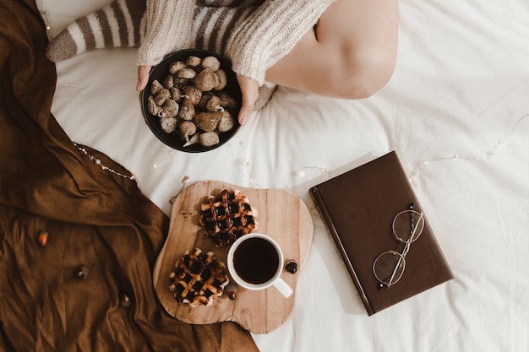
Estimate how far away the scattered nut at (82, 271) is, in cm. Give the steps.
Edges: (73, 272), (89, 272)
True size ≈ 2.8 cm
Apparent size = 89 - 73 = 16 px
Focal length ≈ 490 px
Distance = focal length · true size / apparent size = 490 · 2.8 / 16 = 85.8 cm
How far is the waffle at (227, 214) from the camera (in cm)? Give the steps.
Edges: (200, 225), (248, 198)
True size ≈ 9.9 cm
Apparent size = √((248 - 200)² + (225 - 198)²) = 55 px
Distance = focal length · true size / apparent size = 490 · 9.9 / 55 = 88.2 cm
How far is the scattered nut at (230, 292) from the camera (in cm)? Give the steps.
Edges: (231, 282), (231, 300)
True size ≈ 3.1 cm
Apparent size = 300 - 282 = 18 px
Distance = focal length · true size / apparent size = 490 · 3.1 / 18 = 84.4 cm
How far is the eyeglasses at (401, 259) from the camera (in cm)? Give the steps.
Edges: (415, 209), (379, 289)
True size ≈ 15.9 cm
Apparent size = √((415 - 379)² + (289 - 209)²) = 88 px
Distance = focal length · true size / apparent size = 490 · 15.9 / 88 = 88.5 cm
